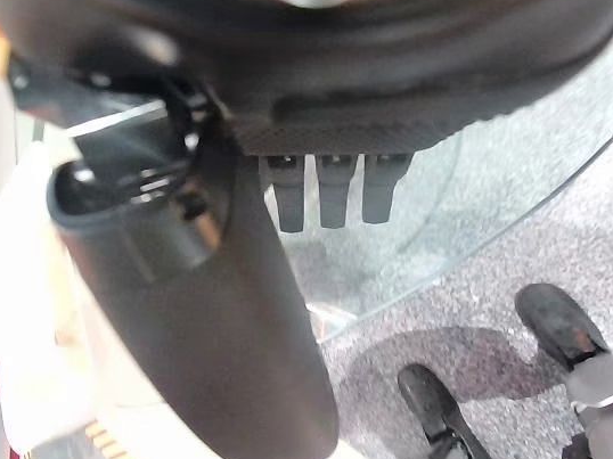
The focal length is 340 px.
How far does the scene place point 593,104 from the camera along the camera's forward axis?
0.53 meters

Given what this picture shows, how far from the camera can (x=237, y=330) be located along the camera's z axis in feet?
0.26

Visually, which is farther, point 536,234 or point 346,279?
point 346,279

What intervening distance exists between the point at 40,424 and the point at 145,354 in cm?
57.6

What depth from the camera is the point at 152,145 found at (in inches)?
2.43

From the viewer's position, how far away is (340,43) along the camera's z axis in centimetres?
5.1

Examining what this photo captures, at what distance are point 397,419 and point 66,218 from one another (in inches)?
27.24

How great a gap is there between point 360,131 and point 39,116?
58 millimetres

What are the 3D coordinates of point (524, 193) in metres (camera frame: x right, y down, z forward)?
(0.349, -0.058, 0.563)

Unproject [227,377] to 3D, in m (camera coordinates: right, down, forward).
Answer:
(-0.020, 0.037, 0.084)

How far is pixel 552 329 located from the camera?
0.50m

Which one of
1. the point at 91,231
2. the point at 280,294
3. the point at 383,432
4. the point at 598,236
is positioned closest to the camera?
the point at 91,231

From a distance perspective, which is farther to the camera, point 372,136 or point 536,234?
point 536,234

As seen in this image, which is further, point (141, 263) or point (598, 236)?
point (598, 236)

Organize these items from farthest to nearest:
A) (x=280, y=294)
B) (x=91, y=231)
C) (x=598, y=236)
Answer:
(x=598, y=236)
(x=280, y=294)
(x=91, y=231)

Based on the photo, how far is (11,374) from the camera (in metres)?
0.49

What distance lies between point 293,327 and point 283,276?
0.048ft

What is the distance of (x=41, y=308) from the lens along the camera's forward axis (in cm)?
57.2

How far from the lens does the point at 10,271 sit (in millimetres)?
560

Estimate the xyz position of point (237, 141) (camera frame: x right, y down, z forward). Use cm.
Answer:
(-1.4, -1.7, 6.9)

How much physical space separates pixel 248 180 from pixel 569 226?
61.7 centimetres

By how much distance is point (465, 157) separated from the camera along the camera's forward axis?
61.2cm

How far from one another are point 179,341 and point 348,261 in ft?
2.12
